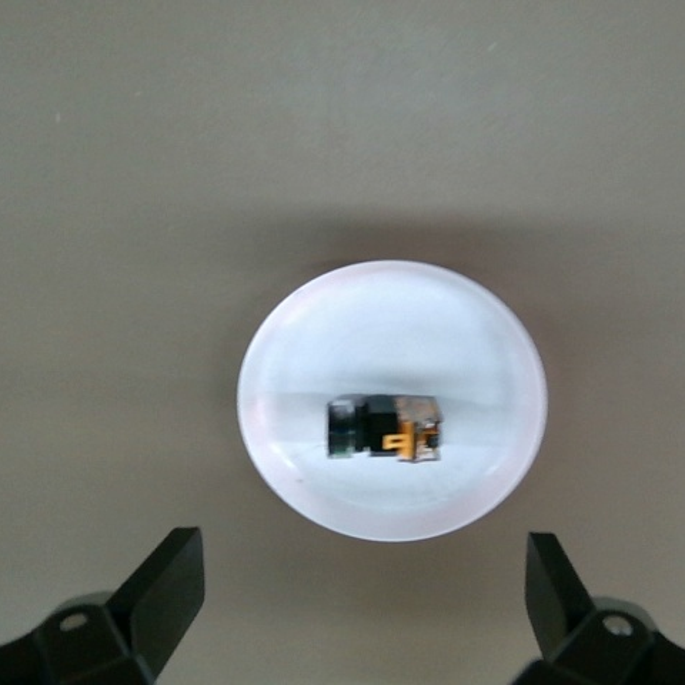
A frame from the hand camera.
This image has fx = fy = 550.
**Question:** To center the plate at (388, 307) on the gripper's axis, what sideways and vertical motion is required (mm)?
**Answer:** 2 right, 62 up

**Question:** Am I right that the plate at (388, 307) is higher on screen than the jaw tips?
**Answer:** Yes

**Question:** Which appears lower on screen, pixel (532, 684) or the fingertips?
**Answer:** Pixel (532, 684)

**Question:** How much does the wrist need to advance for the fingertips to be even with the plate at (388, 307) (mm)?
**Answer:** 175

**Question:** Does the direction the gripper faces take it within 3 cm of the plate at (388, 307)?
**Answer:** No

